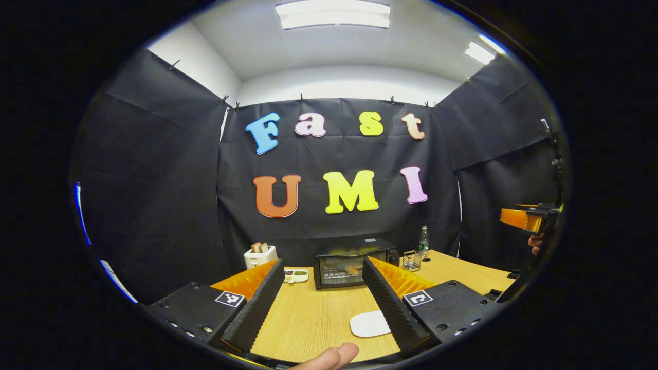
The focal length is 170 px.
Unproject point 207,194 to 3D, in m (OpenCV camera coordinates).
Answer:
(-0.670, 0.041, 0.748)

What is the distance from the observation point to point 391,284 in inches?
3.41

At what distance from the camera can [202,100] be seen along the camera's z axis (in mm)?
704

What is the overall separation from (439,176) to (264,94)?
1.88 metres

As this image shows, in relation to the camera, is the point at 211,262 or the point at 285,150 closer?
the point at 211,262

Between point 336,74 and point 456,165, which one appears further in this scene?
point 336,74

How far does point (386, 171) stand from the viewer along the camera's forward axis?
3.290 ft

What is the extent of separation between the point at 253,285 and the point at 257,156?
103.8 centimetres

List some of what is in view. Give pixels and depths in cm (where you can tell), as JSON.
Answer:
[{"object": "empty white plate", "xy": [369, 325]}, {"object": "bottle", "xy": [423, 241], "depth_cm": 69.2}, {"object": "wire basket", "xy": [411, 260]}, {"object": "small food tray", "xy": [296, 275], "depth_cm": 64.0}, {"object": "black electric oven", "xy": [354, 263], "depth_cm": 52.0}, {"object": "wooden table", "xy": [308, 318]}]

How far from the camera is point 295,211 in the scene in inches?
36.43

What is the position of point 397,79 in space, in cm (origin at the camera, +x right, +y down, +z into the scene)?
(81.1, -141.0, 134.9)

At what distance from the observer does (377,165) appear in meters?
1.01

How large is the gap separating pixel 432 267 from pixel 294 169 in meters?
0.97

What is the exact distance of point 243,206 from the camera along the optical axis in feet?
2.90

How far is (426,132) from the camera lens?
1.06m

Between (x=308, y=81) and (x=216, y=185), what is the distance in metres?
1.56

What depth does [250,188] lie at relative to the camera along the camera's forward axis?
3.076ft

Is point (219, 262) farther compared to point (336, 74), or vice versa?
point (336, 74)
